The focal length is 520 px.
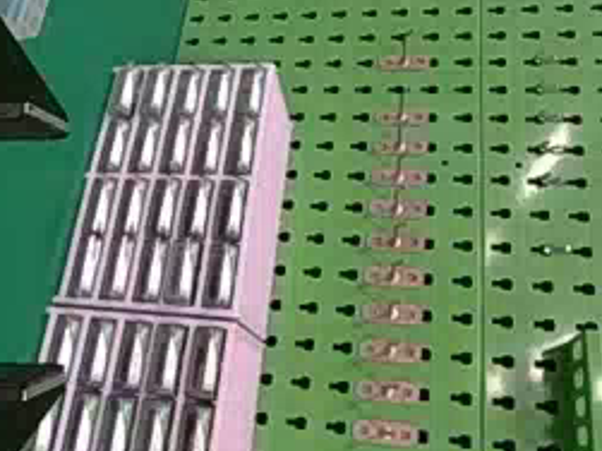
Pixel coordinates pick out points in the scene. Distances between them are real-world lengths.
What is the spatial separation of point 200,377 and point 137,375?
0.225 ft

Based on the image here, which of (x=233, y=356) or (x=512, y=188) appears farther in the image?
(x=512, y=188)

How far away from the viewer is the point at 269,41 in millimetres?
885

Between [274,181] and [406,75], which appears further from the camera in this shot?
[406,75]

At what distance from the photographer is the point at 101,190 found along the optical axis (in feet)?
2.083

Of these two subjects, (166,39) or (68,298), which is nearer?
(68,298)

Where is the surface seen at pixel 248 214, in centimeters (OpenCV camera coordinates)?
(-6.1, -1.2, 59.5)

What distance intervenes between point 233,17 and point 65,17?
0.366m

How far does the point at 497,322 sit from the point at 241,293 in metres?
0.342

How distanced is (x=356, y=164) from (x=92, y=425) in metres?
0.492

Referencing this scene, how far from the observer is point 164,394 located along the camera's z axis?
0.521m

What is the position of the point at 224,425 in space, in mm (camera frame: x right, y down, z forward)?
(-80, 208, 525)

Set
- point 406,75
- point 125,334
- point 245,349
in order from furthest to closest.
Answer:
point 406,75 > point 245,349 > point 125,334

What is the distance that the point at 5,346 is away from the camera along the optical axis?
1.699ft

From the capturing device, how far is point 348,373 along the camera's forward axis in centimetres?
66.2

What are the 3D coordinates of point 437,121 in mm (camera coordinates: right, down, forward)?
(202, -154, 783)

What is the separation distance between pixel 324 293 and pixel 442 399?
0.201 metres

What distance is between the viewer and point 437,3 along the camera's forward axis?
2.832 feet

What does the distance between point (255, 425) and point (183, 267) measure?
0.775 ft

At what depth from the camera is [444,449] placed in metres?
0.612

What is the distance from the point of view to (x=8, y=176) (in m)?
0.519

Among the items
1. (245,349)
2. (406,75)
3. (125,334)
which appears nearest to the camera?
(125,334)

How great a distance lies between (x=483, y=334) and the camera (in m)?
0.657
